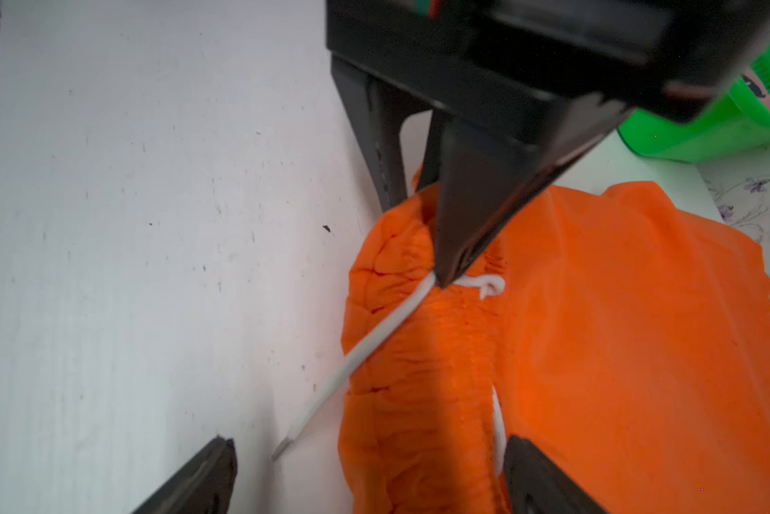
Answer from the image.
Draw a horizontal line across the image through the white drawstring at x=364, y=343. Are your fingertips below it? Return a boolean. True
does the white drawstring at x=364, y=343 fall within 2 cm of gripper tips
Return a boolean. False
